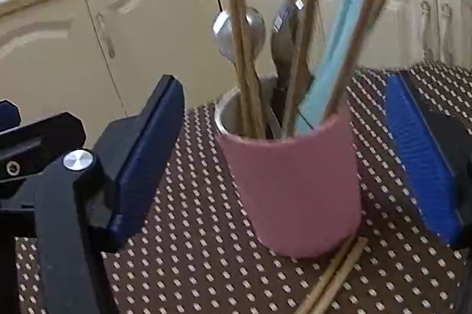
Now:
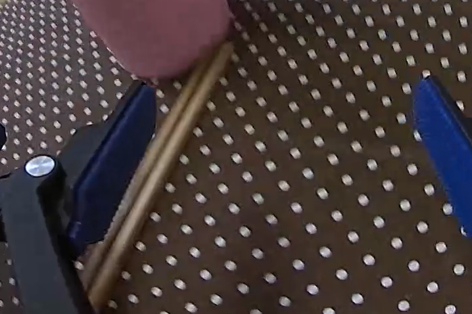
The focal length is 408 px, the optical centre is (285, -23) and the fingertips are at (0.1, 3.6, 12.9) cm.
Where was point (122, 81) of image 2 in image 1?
[259, 252]
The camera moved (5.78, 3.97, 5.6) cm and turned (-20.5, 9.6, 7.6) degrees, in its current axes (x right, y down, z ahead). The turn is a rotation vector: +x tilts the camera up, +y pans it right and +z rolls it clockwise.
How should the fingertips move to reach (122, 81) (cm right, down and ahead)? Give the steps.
Match in image 1: (259, 252)
Lens distortion: too large to triangulate
Depth ≈ 22.4 cm
Right of the camera ≈ -9.7 cm
Down from the camera ≈ 6.2 cm
From the fingertips = (right, down, depth) - fingertips = (-9.7, 6.2, 22.4) - (0.1, 3.6, 12.9) = (-9.8, 2.6, 9.5) cm
Between the fingers? no
